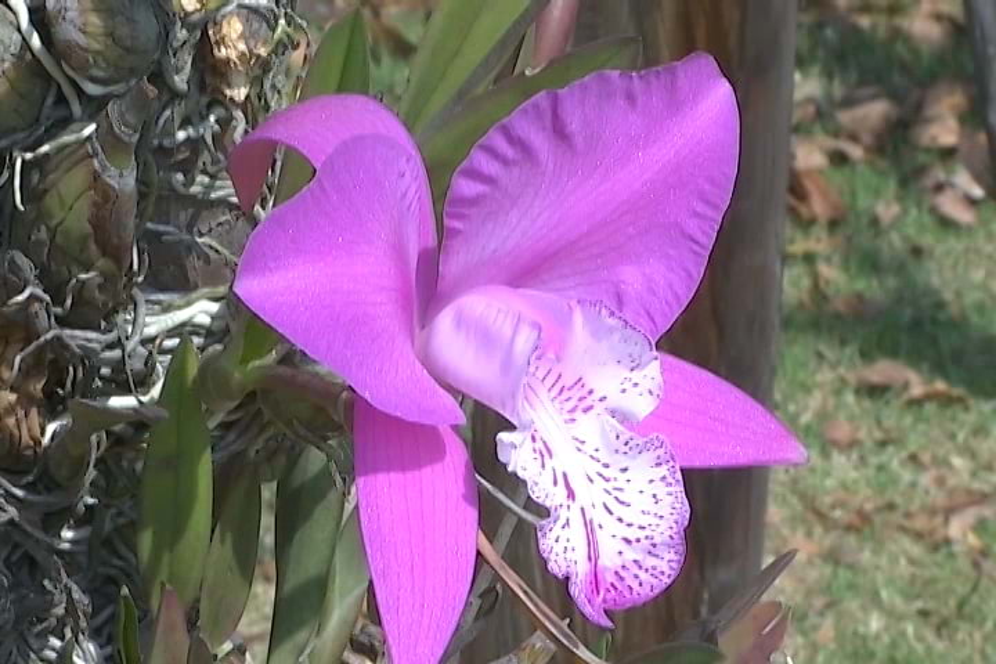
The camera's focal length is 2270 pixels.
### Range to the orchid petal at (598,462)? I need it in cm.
53.7 centimeters

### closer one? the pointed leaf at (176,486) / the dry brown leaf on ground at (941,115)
the pointed leaf

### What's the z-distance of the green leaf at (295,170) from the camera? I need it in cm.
56.9 centimeters

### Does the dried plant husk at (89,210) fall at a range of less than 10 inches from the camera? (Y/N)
N

